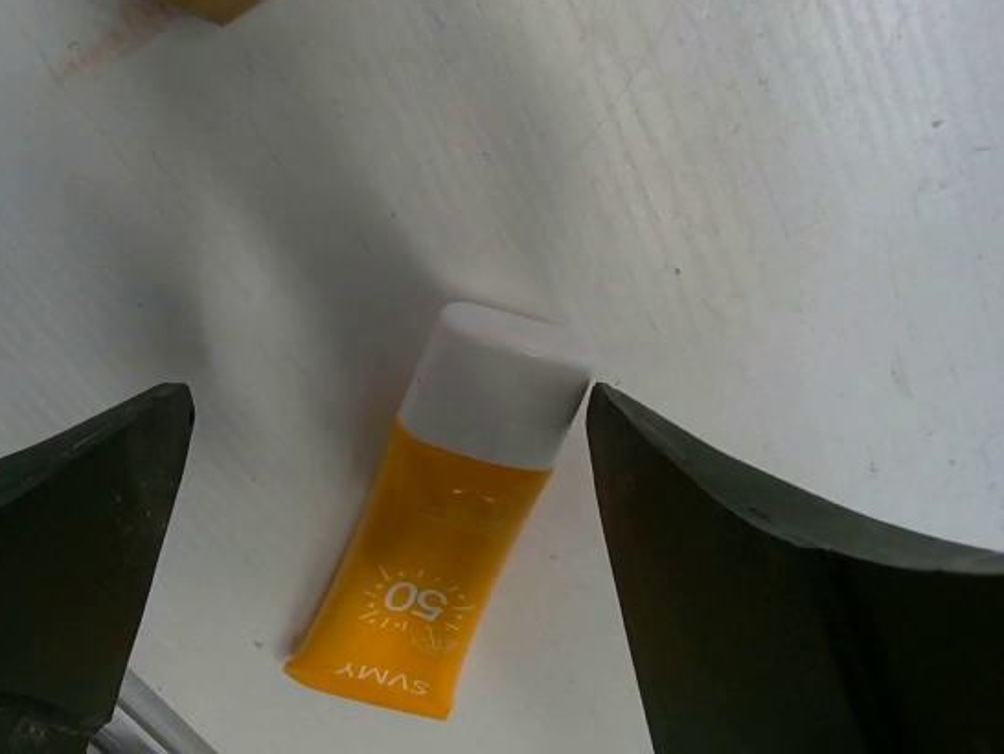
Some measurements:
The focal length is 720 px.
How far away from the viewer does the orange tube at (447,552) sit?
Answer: ~0.156 metres.
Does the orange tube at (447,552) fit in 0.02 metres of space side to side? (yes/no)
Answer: No.
